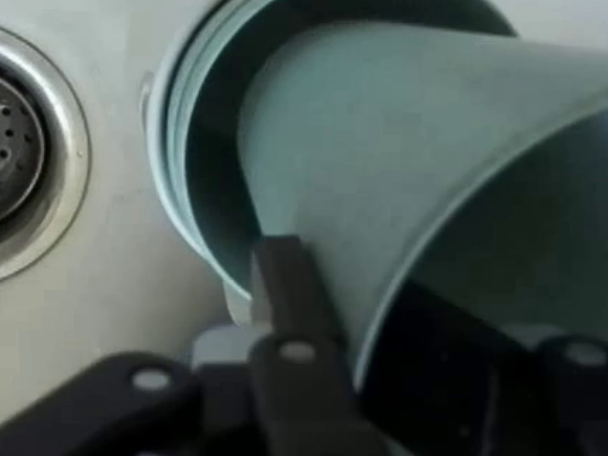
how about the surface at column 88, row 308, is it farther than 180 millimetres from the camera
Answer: Yes
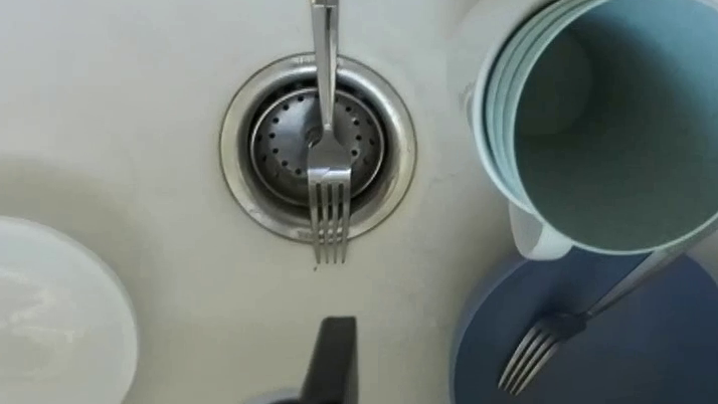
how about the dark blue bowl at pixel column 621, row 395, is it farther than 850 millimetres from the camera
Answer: No
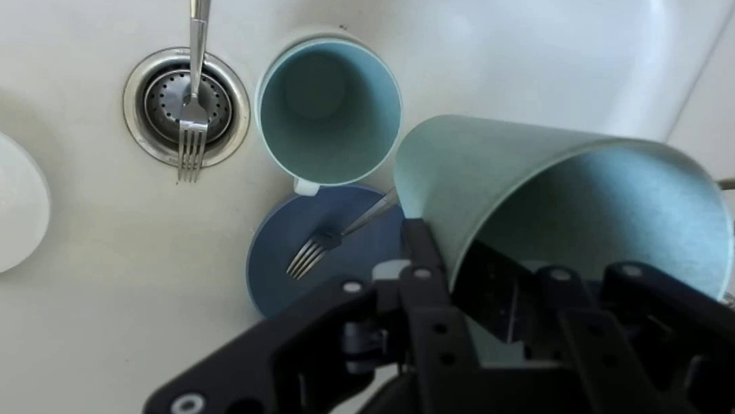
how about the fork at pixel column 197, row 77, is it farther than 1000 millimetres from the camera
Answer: No
